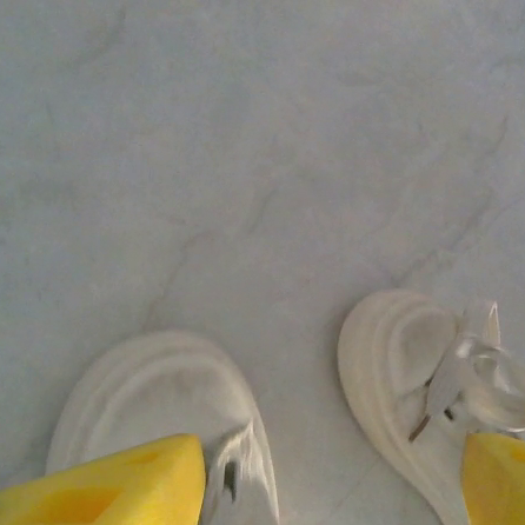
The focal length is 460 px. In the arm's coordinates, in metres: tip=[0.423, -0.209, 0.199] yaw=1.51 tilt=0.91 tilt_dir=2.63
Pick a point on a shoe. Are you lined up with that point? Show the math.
Shoe: pixel (166, 383)
Where the gripper would land if lowered straight down: (165, 450)
Gap right in the picture: about -0.012 m
Gap up in the picture: about 0.028 m
Picture right, in the arm's axes = (cos(yaw), sin(yaw)) = (cos(1.51), sin(1.51)) = (0.061, 0.998)
Picture up, in the arm's axes = (-sin(yaw), cos(yaw)) = (-0.998, 0.061)
Move = gap right * picture right + gap up * picture up = -0.012 * (0.061, 0.998) + 0.028 * (-0.998, 0.061) = (-0.029, -0.010) m
New position = tip + move = (0.423, -0.209) + (-0.029, -0.010) = (0.394, -0.219) m
Length of the move = sqrt((-0.029)^2 + (-0.010)^2) = 0.031 m
Lined up (within 0.02 m)? 0.031 >= 0.02, so no
